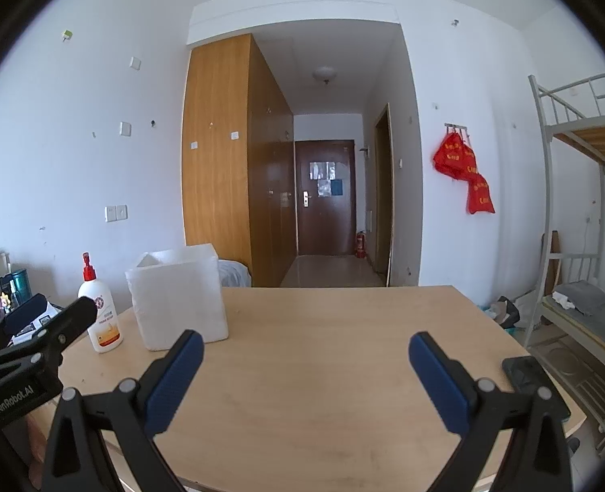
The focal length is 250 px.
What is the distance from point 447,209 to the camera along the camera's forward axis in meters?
1.528

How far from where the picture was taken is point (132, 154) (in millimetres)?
1205

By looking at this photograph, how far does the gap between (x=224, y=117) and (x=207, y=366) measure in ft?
6.080

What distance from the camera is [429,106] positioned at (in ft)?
4.609

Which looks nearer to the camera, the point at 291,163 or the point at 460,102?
the point at 460,102

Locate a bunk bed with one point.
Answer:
(579, 293)

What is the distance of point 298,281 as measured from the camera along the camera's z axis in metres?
2.974

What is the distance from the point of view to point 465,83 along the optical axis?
131.1 centimetres

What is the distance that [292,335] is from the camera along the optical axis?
44.9cm

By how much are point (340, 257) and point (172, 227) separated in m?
2.924

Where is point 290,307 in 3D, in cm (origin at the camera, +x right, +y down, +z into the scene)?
(-2.8, 14.6, 57.5)

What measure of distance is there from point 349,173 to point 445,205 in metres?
2.674

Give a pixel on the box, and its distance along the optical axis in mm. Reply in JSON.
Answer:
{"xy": [179, 299], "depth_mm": 379}

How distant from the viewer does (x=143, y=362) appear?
33.1cm

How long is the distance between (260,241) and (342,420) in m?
1.943

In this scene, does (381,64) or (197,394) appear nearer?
(197,394)

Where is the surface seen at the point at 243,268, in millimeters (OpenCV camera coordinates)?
(-439, 168, 1799)

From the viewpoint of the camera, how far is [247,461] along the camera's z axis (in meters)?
0.176

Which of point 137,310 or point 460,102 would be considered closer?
point 137,310
